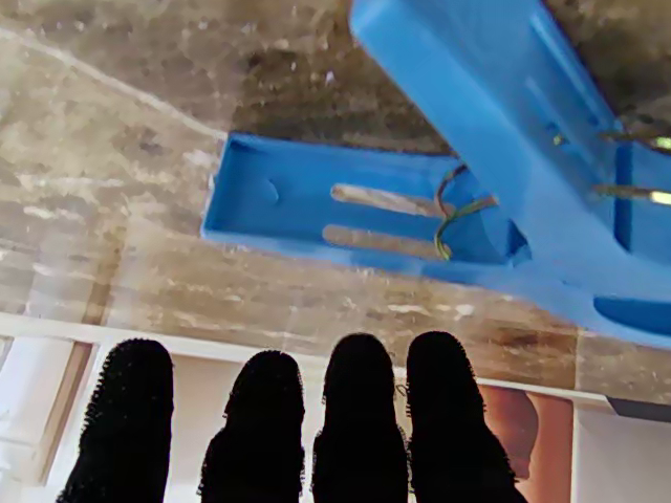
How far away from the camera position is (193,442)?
21.32 inches

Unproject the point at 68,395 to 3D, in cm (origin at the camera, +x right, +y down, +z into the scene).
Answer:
(-28.1, 15.2, 61.7)

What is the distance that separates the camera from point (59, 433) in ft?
1.992

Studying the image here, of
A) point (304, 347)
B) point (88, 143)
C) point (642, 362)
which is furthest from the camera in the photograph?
point (304, 347)

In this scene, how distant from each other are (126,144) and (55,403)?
1.750 ft

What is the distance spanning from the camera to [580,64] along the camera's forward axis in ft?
0.321

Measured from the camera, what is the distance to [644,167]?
11.1 cm

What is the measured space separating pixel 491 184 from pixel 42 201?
197 mm

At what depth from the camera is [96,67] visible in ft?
0.445

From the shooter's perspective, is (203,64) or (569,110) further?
(203,64)

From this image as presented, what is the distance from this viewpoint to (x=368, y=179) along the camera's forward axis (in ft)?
0.483

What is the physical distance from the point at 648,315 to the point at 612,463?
389 mm

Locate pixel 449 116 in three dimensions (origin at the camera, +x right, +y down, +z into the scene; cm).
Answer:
(1.7, -2.0, 8.3)

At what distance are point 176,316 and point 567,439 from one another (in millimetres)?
338

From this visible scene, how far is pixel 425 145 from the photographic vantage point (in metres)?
0.140

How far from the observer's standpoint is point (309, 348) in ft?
1.431

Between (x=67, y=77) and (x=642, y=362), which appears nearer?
(x=67, y=77)

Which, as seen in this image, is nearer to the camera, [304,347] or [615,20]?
[615,20]

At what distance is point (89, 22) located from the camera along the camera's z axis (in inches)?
4.74

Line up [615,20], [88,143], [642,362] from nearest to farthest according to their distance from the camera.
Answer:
[615,20] < [88,143] < [642,362]

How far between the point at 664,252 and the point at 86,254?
10.42 inches

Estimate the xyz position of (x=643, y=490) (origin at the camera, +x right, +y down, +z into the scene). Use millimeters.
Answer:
(253, 197, 456)

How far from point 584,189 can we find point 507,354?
0.267 meters
